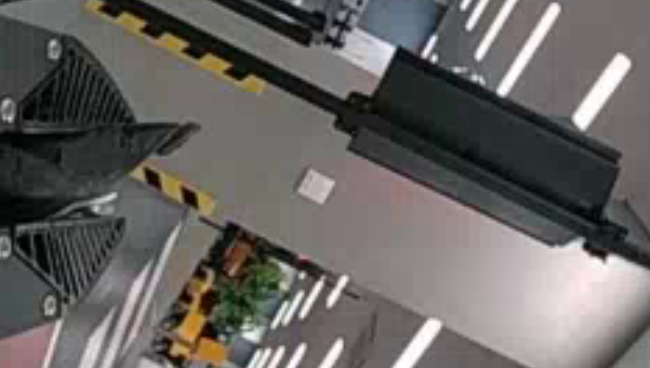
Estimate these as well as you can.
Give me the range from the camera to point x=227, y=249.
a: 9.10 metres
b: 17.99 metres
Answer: a
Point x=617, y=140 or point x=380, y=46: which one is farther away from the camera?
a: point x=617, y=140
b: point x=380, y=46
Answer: b
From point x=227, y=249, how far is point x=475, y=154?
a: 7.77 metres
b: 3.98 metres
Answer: a
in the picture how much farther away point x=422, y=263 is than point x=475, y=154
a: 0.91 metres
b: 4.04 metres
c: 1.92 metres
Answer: a
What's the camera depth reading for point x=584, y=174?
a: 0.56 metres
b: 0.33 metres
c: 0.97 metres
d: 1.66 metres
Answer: d
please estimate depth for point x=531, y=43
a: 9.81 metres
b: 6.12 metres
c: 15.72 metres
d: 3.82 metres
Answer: b
